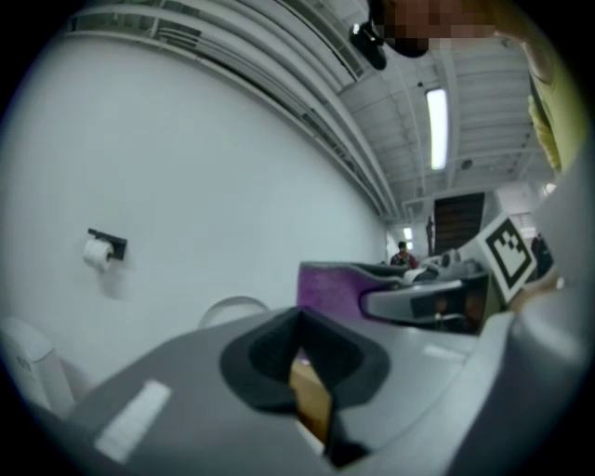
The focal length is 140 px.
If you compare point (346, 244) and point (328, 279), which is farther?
point (346, 244)

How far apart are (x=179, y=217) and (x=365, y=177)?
238.0 centimetres

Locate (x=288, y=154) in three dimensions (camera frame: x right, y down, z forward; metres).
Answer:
(-0.091, -0.753, 1.142)

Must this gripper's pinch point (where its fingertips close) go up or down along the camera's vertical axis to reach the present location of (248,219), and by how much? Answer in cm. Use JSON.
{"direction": "up", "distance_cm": 17.2}

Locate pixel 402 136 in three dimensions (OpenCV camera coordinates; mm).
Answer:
(1388, -1387, 1383)

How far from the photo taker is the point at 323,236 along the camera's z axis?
1.403m

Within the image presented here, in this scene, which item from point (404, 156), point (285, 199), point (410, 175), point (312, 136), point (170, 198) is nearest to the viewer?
point (170, 198)

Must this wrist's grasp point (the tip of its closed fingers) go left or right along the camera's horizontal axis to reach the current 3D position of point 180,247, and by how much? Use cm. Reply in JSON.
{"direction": "left", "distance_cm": 57.7}

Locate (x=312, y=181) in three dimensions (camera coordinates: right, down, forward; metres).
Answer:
(0.140, -0.579, 1.355)

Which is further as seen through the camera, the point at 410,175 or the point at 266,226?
the point at 410,175

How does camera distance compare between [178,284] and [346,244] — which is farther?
[346,244]

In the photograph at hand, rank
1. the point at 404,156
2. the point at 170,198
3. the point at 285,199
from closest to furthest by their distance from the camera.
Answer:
1. the point at 170,198
2. the point at 285,199
3. the point at 404,156

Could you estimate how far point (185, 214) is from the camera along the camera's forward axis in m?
0.583

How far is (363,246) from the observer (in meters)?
2.219

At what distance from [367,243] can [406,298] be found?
257.2 cm

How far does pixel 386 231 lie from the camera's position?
369.8cm

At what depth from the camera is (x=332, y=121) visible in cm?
110.4

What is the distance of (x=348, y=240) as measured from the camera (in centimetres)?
180.5

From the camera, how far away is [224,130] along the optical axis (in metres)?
0.729

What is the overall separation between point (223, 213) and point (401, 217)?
12.355ft

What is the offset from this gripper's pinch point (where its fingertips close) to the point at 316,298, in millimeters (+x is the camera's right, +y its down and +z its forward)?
(9, 6, 21)

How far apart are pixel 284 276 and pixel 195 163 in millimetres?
916

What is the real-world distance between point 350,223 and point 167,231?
1.917 meters

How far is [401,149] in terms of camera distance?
1.594 m

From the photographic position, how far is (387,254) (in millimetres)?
3492

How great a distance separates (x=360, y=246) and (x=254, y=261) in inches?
69.47

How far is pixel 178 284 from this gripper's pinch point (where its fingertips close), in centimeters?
73.9
